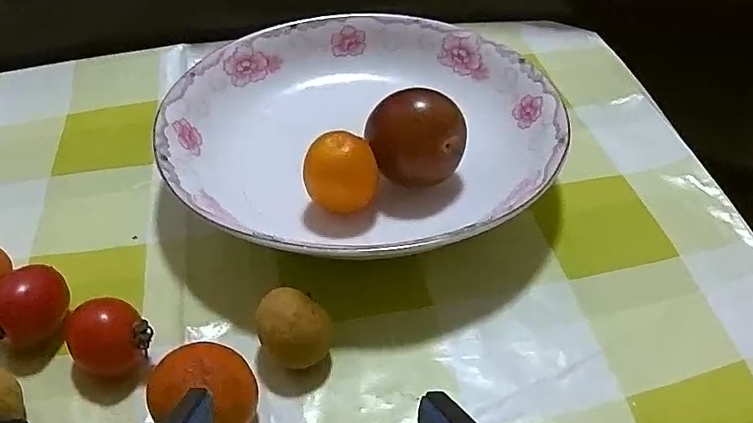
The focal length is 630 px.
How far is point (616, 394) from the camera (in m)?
0.201
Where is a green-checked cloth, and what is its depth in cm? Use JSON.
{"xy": [627, 310], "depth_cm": 22.6}
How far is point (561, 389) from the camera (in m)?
0.206
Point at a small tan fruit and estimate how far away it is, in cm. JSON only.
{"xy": [291, 325], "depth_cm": 20.8}
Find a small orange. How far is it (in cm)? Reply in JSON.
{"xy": [339, 163], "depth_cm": 24.7}
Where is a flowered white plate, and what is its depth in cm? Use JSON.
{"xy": [234, 128], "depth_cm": 30.5}
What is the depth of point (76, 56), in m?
0.385
